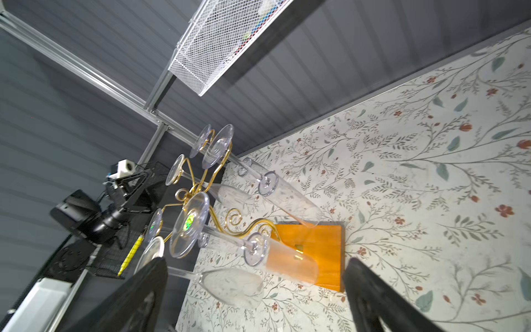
Laterally, the floral cloth at <413, 167> lies away from the gripper tips by 32.6cm to the right.
Looking down the gripper's axis, the fingertips are behind the floral cloth at <413, 167> by 26.7cm.
